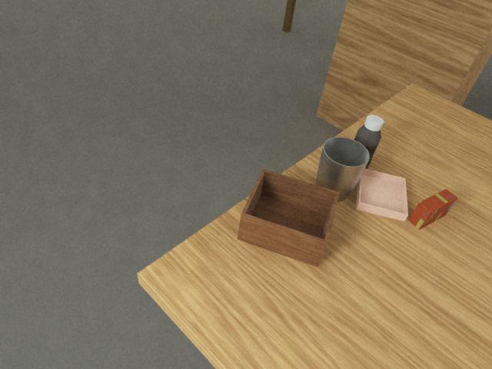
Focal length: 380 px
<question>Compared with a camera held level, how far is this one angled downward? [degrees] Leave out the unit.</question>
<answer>45</answer>
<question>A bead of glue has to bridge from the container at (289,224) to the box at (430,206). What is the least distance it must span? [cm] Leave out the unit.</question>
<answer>13</answer>
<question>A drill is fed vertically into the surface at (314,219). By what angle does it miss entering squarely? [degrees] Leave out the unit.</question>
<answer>0</answer>
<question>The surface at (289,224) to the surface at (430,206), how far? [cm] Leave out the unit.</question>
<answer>23</answer>
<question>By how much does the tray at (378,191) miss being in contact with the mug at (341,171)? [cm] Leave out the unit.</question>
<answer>1</answer>
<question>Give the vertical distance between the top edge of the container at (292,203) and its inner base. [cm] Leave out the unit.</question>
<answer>5</answer>
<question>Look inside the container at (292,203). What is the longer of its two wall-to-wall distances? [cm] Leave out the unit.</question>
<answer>12</answer>
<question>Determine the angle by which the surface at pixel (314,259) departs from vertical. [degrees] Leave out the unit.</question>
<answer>0</answer>
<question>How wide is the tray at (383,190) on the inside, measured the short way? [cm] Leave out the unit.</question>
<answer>8</answer>
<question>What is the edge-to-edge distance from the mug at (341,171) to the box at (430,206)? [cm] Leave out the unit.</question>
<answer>10</answer>
